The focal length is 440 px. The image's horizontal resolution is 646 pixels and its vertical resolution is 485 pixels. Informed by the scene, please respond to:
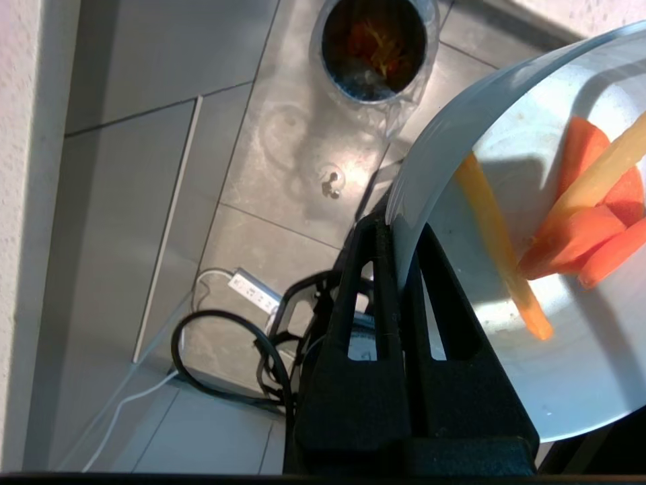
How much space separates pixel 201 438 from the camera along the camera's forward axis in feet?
4.34

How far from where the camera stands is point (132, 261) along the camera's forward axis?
68.4 centimetres

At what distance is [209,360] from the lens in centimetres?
143.0

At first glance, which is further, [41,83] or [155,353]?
[155,353]

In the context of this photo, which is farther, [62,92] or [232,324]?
[232,324]

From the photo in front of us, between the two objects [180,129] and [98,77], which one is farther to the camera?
[180,129]

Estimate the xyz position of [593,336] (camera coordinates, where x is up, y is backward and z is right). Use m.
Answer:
(-0.045, -0.202, 0.130)

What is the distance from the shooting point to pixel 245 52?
2.684 ft

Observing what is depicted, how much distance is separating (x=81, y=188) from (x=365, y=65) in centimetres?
60.8

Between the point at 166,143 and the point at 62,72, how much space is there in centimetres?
30.7

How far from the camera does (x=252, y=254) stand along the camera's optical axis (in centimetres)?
125.6

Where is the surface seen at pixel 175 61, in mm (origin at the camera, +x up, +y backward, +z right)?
(221, -550, -180)

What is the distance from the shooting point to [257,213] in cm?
120.0

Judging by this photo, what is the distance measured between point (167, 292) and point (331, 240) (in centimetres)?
44.7

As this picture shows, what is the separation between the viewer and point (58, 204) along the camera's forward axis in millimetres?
426

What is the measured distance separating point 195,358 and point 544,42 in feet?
4.28

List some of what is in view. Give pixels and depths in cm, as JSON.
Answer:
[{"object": "trash bin", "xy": [373, 50], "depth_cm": 90.9}]

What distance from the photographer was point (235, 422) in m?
1.41
